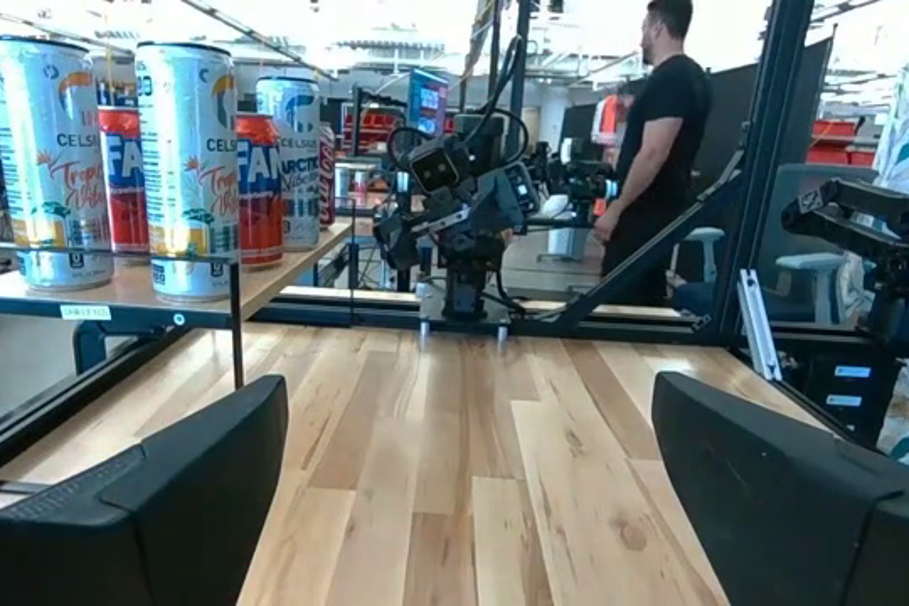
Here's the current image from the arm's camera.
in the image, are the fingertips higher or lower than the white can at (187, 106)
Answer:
lower
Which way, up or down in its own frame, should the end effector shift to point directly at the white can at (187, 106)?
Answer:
up
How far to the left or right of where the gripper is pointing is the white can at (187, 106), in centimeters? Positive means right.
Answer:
-15.1
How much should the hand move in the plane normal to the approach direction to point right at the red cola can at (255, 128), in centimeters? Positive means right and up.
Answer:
(-13.9, 4.3)
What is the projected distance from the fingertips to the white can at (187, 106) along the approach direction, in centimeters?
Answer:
24.9
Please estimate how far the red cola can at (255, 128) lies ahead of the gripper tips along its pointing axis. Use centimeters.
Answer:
34.4
